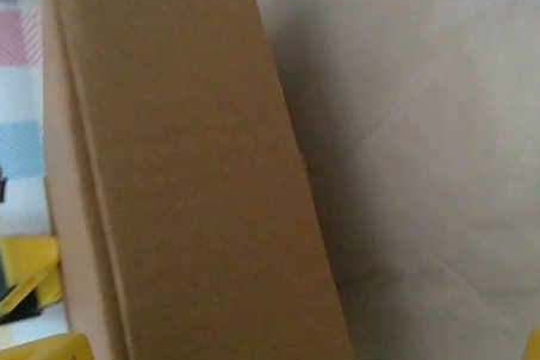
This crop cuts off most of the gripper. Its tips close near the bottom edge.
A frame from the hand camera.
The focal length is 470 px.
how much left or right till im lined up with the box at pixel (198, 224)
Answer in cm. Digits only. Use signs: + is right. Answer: -2.6
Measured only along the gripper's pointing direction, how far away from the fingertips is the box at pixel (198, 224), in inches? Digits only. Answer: 1.1
